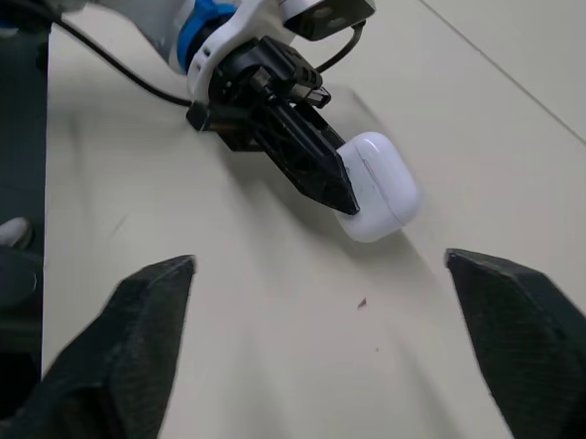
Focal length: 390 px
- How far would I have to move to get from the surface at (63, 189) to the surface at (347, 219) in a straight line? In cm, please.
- 18.7 centimetres
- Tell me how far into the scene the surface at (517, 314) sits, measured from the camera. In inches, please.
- 2.8 inches
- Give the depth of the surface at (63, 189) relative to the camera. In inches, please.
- 9.9 inches
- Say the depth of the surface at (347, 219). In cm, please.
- 20.4 centimetres
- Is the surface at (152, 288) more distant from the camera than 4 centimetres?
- yep
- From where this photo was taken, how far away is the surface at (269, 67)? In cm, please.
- 19.6 centimetres
